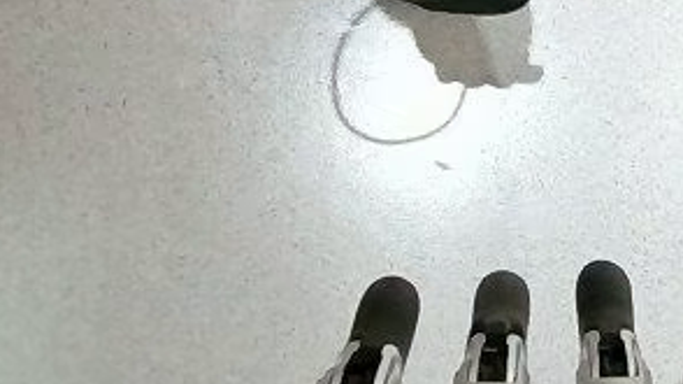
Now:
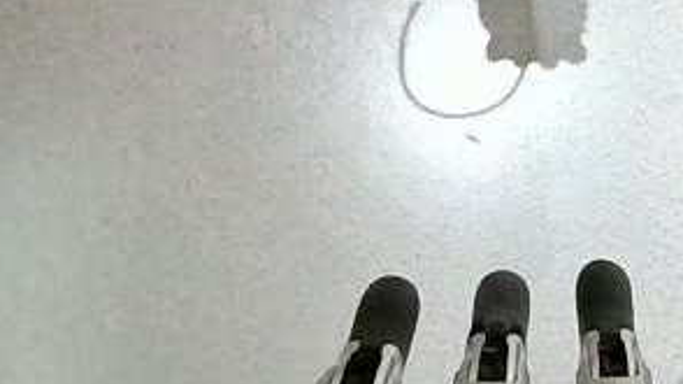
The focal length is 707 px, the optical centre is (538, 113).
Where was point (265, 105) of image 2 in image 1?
[227, 154]
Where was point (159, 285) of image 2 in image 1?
[130, 351]
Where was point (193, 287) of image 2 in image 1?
[167, 349]
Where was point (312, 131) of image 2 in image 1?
[278, 175]
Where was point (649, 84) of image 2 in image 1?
[612, 95]
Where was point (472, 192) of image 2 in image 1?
[447, 219]
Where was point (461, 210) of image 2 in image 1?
[437, 239]
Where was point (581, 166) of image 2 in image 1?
[554, 182]
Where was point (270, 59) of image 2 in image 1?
[228, 107]
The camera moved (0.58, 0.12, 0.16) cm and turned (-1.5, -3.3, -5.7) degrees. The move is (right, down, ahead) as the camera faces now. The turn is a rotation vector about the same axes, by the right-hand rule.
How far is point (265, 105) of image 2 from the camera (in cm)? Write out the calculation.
Match in image 1: (227, 154)
Lens distortion: small
Without the rotation = (227, 154) rotated by (1.5, 3.3, 5.7) degrees = (273, 106)
Parallax in x = 273 - 265 = 8 px, too small to triangulate
Depth ≈ 56.8 cm
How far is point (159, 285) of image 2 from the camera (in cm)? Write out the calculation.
Match in image 1: (130, 351)
Lens distortion: small
Without the rotation = (130, 351) rotated by (1.5, 3.3, 5.7) degrees = (166, 286)
Parallax in x = 166 - 159 = 7 px, too small to triangulate
Depth ≈ 59.8 cm
